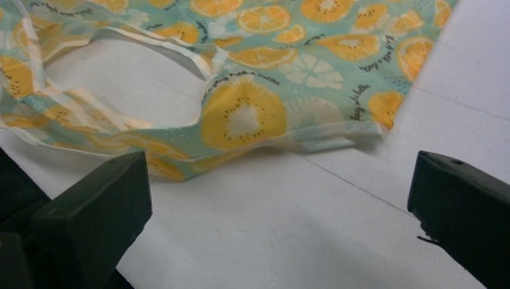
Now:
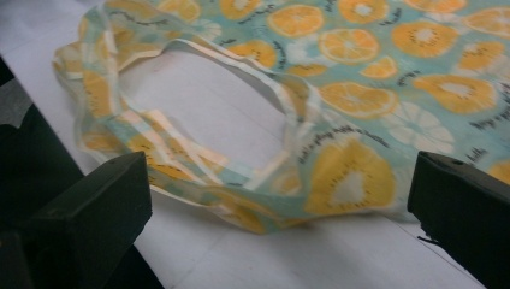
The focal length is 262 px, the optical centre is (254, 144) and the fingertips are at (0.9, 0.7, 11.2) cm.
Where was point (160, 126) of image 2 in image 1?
[84, 100]
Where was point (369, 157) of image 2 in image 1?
[261, 93]
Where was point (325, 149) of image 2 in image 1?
[219, 88]
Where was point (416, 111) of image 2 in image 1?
[313, 61]
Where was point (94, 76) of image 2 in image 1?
[14, 62]
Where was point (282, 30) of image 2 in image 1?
[203, 11]
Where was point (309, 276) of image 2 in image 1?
[225, 209]
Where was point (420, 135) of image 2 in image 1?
[314, 78]
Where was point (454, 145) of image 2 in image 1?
[343, 83]
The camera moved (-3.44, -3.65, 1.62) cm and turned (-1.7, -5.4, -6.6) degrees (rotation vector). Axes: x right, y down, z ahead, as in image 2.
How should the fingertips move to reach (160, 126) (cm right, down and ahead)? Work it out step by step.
Match in image 1: (84, 100)
Lens distortion: small
Without the rotation = (84, 100) rotated by (1.7, 5.4, 6.6) degrees = (122, 78)
Disparity in y = 78 - 126 = -48 px
Pixels from centre = 78 - 144 = -66 px
Depth = (focal length * move down - pixels from centre * move ahead) / disparity = (262 * (-3.65) - (-66) * 1.62) / (-48) = (-956.3 - (-106.92)) / (-48) = -849.38 / (-48) = 17.7 cm
Right of the camera = (x - centre x) * depth / focal length = (160 - 254) * 17.7 / 262 = -6.4 cm
Down from the camera = (y - centre y) * depth / focal length = (126 - 144) * 17.7 / 262 = -1.2 cm
Offset = (right, down, depth) - fingertips = (-6.4, -1.2, 17.7) - (0.9, 0.7, 11.2) = (-7.3, -1.9, 6.5) cm
Is that point where the fingertips would close? no
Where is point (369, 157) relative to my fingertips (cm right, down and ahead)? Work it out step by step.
Match in image 1: (261, 93)
Lens distortion: small
Without the rotation = (261, 93) rotated by (1.7, 5.4, 6.6) degrees = (292, 87)
Disparity in x = 292 - 369 = -77 px
Pixels from centre = 292 - 254 = 38 px
Depth = (focal length * move right - pixels from centre * move ahead) / disparity = (262 * (-3.44) - 38 * 1.62) / (-77) = (-901.28 - 61.56) / (-77) = -962.84 / (-77) = 12.5 cm
Right of the camera = (x - centre x) * depth / focal length = (369 - 254) * 12.5 / 262 = 5.5 cm
Down from the camera = (y - centre y) * depth / focal length = (157 - 144) * 12.5 / 262 = 0.6 cm
Offset = (right, down, depth) - fingertips = (5.5, 0.6, 12.5) - (0.9, 0.7, 11.2) = (4.6, -0.1, 1.3) cm
Is that point where the fingertips would close? maybe
